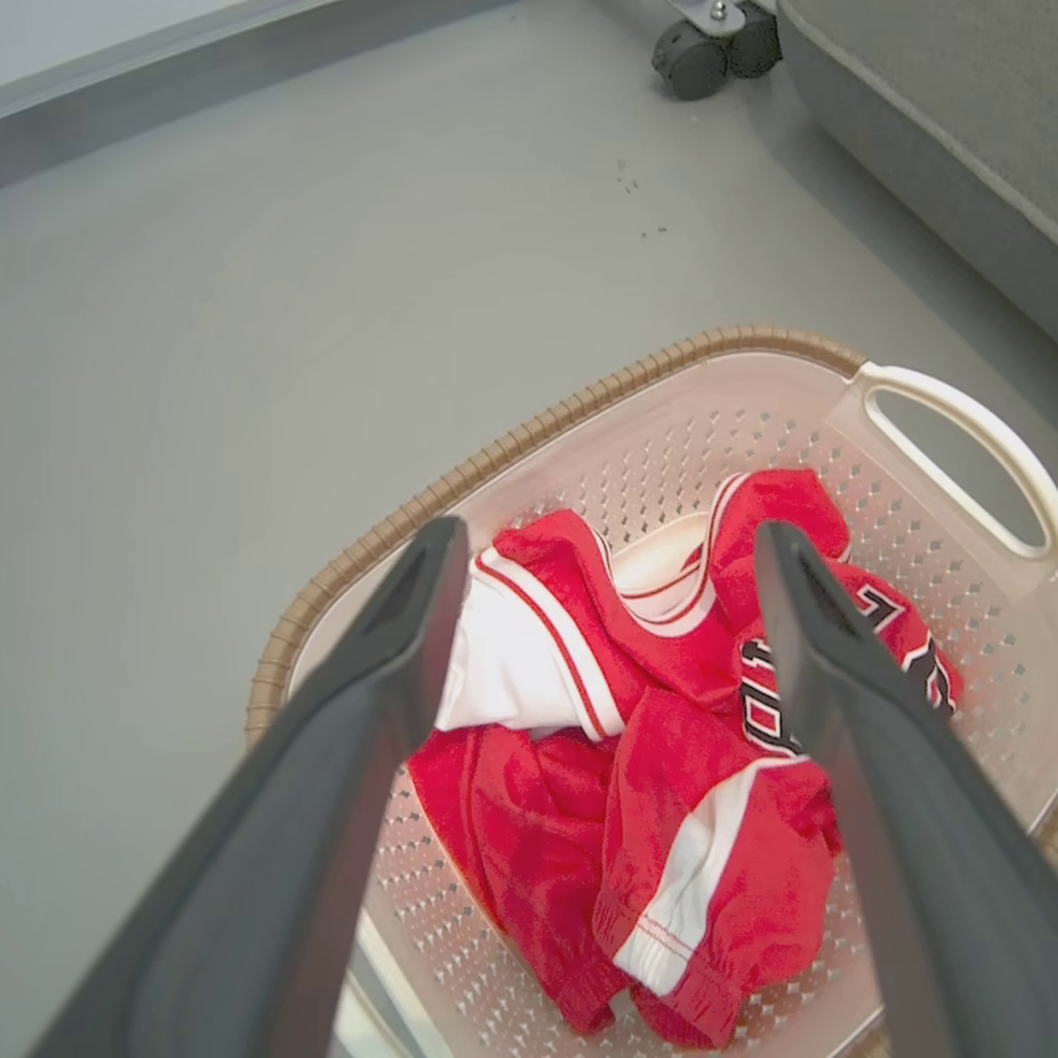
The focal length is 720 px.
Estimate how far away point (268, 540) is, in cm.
42.7
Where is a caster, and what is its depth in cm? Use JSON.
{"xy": [691, 56], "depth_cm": 58.1}
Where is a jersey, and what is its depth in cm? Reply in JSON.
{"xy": [626, 666], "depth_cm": 31.8}
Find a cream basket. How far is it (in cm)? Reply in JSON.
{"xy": [750, 398], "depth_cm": 34.1}
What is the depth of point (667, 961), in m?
0.237
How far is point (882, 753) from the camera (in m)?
0.072
